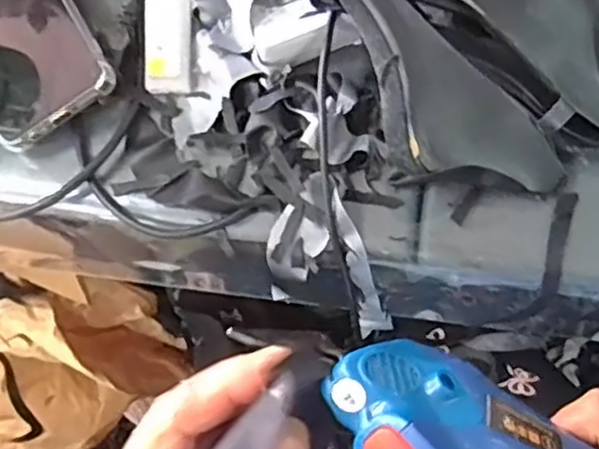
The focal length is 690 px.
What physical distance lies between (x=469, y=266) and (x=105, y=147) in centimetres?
23.0

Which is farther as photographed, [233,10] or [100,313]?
[100,313]

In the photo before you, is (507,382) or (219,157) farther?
(507,382)

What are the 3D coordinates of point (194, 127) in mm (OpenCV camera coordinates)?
(-61, -57, 428)

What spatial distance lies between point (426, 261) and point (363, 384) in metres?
0.22

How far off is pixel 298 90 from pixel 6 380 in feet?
2.65

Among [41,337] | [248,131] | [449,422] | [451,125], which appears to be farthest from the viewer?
[41,337]

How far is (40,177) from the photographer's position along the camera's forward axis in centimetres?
44.8

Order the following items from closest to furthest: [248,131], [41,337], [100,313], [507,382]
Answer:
1. [248,131]
2. [507,382]
3. [41,337]
4. [100,313]

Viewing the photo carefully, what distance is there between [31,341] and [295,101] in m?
0.63

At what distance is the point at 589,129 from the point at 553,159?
0.03 meters

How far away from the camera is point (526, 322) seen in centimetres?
47.2

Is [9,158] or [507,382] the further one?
[507,382]

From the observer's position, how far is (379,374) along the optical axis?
0.648 feet

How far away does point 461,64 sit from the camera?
37.4cm

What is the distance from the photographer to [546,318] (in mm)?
457

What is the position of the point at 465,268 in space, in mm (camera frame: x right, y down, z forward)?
(99, 26, 399)

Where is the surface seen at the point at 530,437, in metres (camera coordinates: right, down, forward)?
(0.071, 0.065, 0.199)

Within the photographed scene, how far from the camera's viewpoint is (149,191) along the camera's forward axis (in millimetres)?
429

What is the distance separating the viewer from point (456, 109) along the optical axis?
1.224 feet

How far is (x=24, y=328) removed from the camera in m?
0.89

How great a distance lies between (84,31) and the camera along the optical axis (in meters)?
0.44

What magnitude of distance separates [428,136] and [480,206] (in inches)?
2.18
